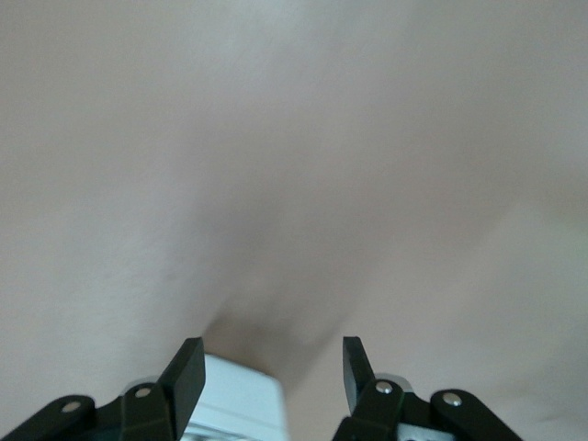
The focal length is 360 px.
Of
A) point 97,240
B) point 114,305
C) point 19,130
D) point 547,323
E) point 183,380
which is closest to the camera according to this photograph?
point 183,380

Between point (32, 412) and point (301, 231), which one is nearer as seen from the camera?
point (301, 231)

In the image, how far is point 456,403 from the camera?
0.100 meters

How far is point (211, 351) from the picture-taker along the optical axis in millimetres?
489

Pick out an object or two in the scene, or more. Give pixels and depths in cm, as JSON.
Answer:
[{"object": "bin", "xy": [237, 404], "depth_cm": 43.4}]

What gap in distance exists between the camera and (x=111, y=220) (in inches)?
16.03

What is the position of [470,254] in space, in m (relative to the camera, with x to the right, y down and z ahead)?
(0.238, 0.044, 0.483)

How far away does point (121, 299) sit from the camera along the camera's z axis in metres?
0.444

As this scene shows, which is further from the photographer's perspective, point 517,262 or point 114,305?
point 517,262

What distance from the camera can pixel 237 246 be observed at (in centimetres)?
43.8

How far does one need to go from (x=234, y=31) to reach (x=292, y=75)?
0.234 ft

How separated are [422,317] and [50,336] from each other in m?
0.500

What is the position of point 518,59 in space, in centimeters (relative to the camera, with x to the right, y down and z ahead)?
(24.9, -18.3, 39.5)

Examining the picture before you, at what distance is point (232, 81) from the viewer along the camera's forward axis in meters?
0.370

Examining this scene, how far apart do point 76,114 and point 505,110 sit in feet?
1.561

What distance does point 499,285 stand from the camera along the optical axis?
1.665 ft

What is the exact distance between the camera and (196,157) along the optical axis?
1.289 ft

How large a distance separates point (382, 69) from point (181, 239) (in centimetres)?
30.0
